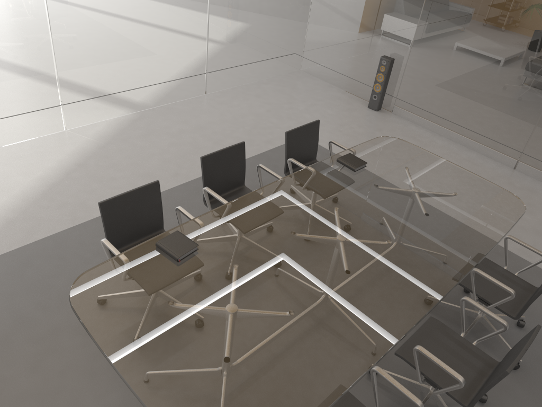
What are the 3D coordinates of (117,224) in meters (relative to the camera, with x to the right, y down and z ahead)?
(-0.96, 0.13, 2.93)

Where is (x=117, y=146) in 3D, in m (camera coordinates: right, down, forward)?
(-1.59, -0.59, 4.86)

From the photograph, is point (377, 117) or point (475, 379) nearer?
point (475, 379)

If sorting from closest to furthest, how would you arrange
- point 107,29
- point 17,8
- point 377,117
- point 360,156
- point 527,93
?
1. point 360,156
2. point 17,8
3. point 107,29
4. point 527,93
5. point 377,117

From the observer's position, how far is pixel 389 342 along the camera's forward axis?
230 cm

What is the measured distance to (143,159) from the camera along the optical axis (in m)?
4.70

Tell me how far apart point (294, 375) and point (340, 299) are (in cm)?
55

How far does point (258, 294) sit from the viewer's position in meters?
2.45

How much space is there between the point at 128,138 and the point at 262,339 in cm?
342

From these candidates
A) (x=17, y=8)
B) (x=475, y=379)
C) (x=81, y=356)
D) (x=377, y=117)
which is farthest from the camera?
(x=377, y=117)

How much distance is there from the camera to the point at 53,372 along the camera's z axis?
8.99 ft

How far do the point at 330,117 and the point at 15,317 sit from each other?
4256mm

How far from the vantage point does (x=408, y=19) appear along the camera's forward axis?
577 centimetres

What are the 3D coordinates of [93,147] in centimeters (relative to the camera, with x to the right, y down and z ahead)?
(-181, -58, 479)

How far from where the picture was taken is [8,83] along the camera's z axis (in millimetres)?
4345

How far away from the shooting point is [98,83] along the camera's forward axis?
4988mm

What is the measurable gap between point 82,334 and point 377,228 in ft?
6.56

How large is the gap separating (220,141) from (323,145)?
46.6 inches

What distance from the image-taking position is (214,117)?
564 centimetres

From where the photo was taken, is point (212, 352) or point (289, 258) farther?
point (289, 258)

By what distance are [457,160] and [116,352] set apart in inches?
181

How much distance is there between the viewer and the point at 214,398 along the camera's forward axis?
1.96 metres

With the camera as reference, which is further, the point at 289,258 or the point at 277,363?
the point at 289,258
